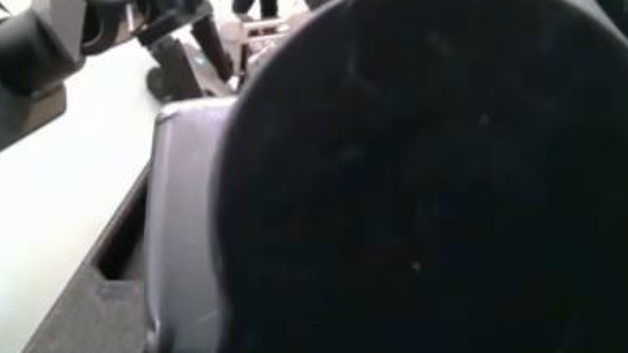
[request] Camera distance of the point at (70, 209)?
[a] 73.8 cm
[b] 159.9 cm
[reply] [b] 159.9 cm
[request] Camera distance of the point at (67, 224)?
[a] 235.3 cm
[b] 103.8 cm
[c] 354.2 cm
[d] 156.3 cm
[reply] [d] 156.3 cm
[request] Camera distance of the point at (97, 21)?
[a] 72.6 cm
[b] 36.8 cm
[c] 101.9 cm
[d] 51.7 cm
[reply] [d] 51.7 cm
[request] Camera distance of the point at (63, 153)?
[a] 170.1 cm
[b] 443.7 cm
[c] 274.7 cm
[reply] [a] 170.1 cm
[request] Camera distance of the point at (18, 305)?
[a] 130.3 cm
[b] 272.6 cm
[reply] [a] 130.3 cm
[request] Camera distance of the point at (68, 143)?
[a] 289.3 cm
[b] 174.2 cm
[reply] [b] 174.2 cm
